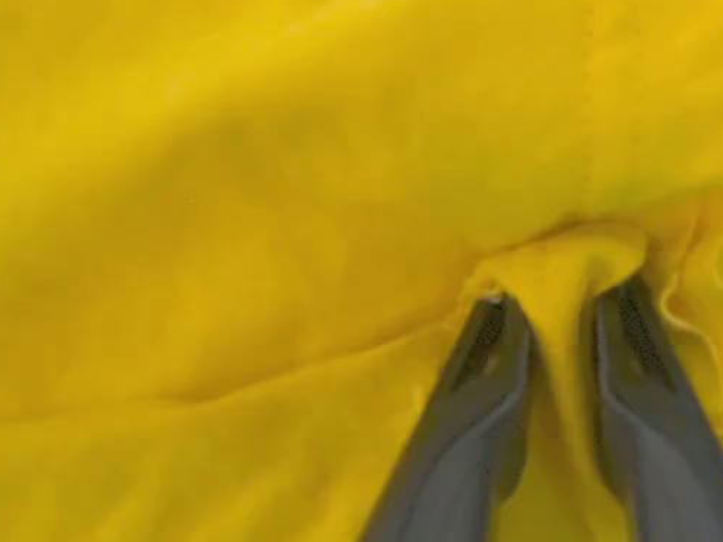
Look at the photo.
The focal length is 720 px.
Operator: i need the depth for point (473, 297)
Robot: The depth is 9.3 cm.
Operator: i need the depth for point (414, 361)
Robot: The depth is 9.8 cm.
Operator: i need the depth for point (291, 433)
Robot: The depth is 10.3 cm.
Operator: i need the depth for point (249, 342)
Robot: The depth is 10.4 cm.
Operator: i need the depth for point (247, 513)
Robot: The depth is 10.5 cm.
